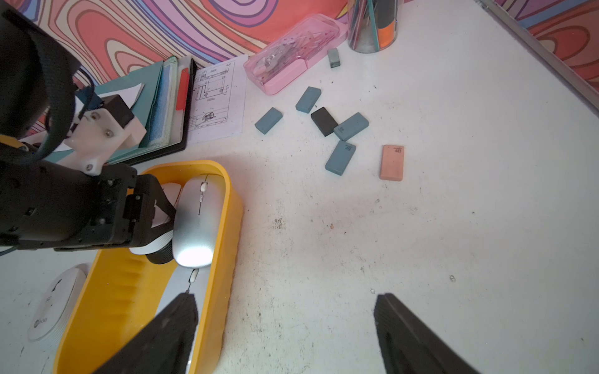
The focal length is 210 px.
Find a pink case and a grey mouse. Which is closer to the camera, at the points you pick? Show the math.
Pink case: at (290, 55), depth ≈ 41.3 cm
Grey mouse: at (196, 223), depth ≈ 24.5 cm
Depths: 24.5 < 41.3
Closer: grey mouse
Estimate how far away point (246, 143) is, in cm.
36.4
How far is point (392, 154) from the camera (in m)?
0.284
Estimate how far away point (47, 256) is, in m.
0.366
